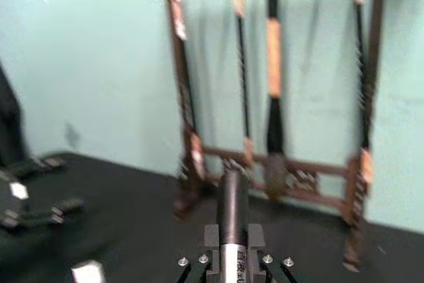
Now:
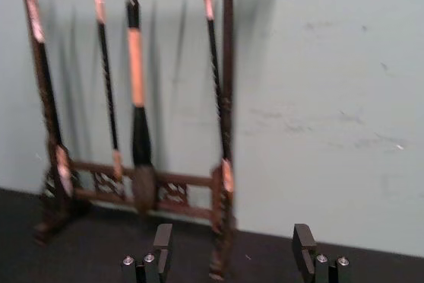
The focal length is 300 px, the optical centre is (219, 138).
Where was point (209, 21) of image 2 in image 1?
[356, 5]
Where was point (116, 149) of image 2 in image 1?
[248, 137]
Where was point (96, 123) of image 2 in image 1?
[221, 111]
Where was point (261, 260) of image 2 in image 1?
[399, 256]
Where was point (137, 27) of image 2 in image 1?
[276, 17]
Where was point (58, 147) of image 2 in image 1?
[192, 134]
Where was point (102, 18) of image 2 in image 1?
[241, 12]
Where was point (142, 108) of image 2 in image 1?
[277, 97]
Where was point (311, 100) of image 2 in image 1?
out of view
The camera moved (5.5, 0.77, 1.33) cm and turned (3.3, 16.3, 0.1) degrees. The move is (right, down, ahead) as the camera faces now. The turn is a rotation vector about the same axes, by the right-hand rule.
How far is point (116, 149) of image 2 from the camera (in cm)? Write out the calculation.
In image 1: (248, 137)
Lens distortion: small
Without the rotation = (248, 137) rotated by (-3.3, -16.3, -0.1) degrees = (162, 155)
Parallax in x = 162 − 116 = 46 px
Pixels from centre = 162 − 219 = -57 px
Depth = (focal length × move right − pixels from centre × move ahead) / parallax = (300 × 5.5 − (-57) × 1.33) / 46 = (1650 − (-75.81)) / 46 = 1725.81 / 46 = 37.5 cm
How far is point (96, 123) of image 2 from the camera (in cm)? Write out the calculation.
In image 1: (221, 111)
Lens distortion: small
Without the rotation = (221, 111) rotated by (-3.3, -16.3, -0.1) degrees = (134, 128)
Parallax in x = 134 − 96 = 38 px
Pixels from centre = 134 − 219 = -85 px
Depth = (focal length × move right − pixels from centre × move ahead) / parallax = (300 × 5.5 − (-85) × 1.33) / 38 = (1650 − (-113.05)) / 38 = 1763.05 / 38 = 46.4 cm
